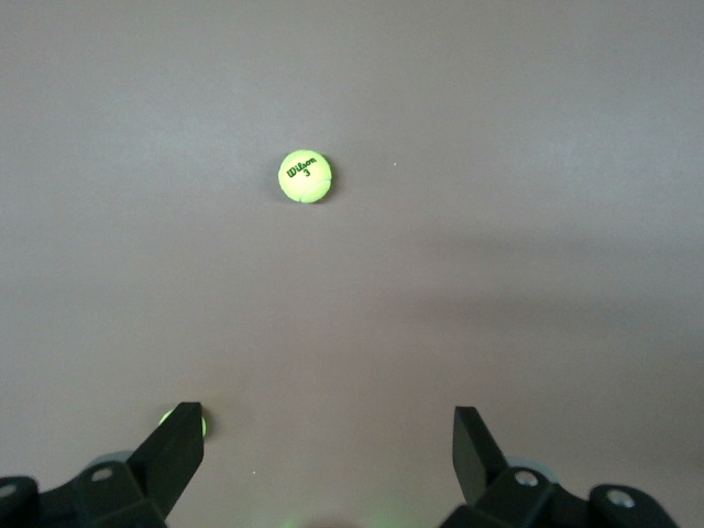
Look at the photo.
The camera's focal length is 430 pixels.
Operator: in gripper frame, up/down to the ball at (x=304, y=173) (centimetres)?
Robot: up 14.9
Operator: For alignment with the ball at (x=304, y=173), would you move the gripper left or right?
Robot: left
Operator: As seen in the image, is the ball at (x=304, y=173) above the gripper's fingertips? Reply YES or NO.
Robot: YES
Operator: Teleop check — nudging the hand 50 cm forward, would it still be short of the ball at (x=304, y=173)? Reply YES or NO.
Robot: NO
